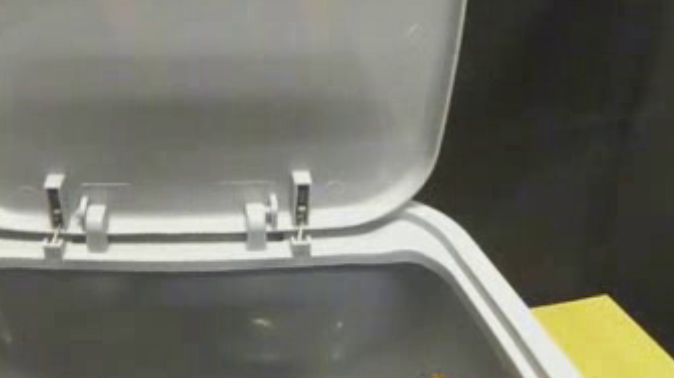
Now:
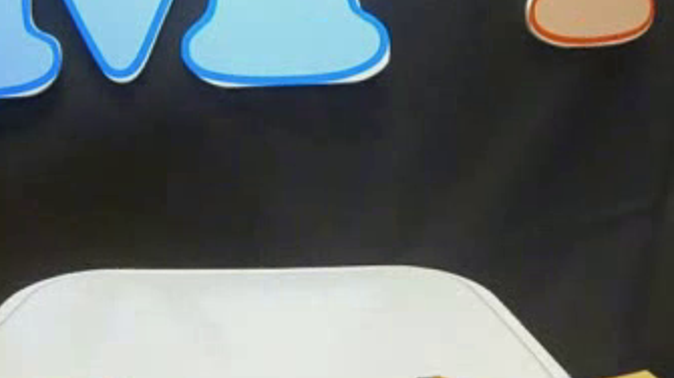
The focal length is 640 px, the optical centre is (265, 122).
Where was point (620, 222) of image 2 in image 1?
[585, 137]
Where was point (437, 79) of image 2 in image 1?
out of view
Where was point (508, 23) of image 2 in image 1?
out of view
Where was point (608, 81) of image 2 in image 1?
out of view
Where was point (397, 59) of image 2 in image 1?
out of view
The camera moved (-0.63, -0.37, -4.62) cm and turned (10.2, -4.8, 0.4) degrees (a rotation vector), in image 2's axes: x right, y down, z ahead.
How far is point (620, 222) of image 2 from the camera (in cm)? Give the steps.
Same point in image 1: (585, 137)
Lens distortion: too large to triangulate
Estimated depth ≈ 54.0 cm
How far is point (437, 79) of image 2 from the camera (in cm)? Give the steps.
Same point in image 1: out of view, so can't triangulate
Estimated depth ≈ 48.9 cm
